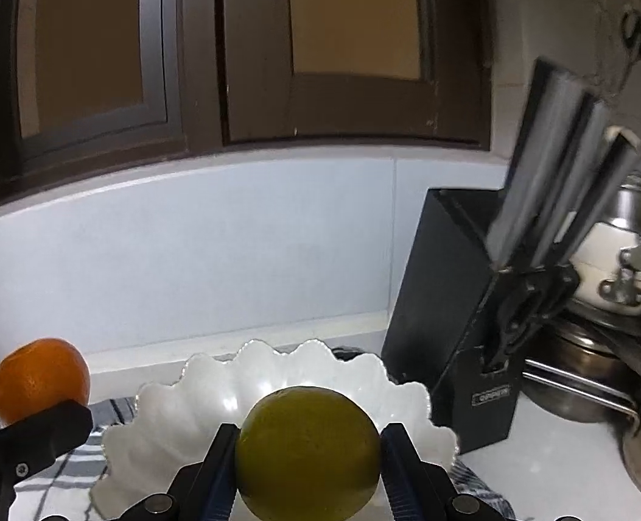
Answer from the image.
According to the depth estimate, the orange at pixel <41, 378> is 10.6 cm from the camera.
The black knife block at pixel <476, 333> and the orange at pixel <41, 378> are 26.9 cm apart.
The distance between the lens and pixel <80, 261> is 34.4 cm.
